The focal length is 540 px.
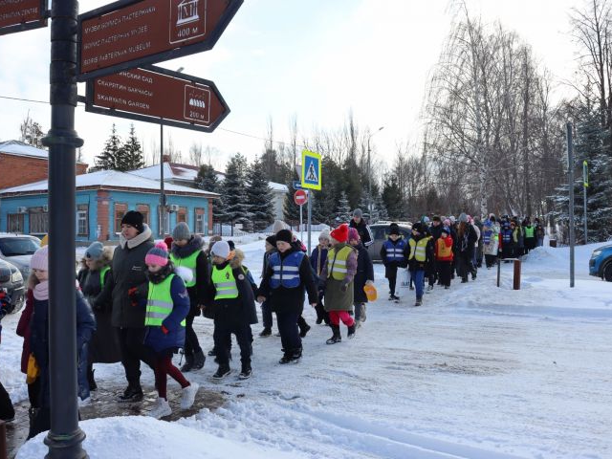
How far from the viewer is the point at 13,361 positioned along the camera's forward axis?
6.69 metres

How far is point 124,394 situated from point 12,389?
4.30 feet

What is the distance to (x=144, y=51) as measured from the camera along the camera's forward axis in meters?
2.76

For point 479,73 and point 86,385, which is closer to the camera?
point 86,385

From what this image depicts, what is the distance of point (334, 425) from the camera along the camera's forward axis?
4.77 m

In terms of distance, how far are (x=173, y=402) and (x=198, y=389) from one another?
1.25 feet

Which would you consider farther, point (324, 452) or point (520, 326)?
point (520, 326)

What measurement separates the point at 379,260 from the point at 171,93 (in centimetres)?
1717

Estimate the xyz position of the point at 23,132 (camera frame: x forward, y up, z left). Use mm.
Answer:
(68747, 12348, 35961)

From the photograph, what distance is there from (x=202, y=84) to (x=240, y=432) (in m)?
2.86

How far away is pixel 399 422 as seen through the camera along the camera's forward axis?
188 inches

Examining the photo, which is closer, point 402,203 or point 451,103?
point 451,103

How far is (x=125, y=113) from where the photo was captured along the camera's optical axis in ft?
10.6

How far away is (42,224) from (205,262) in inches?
1474

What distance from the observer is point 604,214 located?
27.8 metres

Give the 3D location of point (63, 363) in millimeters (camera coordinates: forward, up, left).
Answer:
(2761, -687, 1239)

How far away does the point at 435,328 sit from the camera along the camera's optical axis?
30.3ft

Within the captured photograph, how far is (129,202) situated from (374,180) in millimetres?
38772

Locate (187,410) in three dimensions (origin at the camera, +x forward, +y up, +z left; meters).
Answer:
(5.20, -1.74, 1.14)

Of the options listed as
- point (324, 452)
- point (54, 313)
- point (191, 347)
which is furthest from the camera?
point (191, 347)

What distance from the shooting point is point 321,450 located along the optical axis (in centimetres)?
422

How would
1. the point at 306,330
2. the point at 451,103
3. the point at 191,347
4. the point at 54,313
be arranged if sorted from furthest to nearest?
the point at 451,103
the point at 306,330
the point at 191,347
the point at 54,313

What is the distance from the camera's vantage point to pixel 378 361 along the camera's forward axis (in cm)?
695
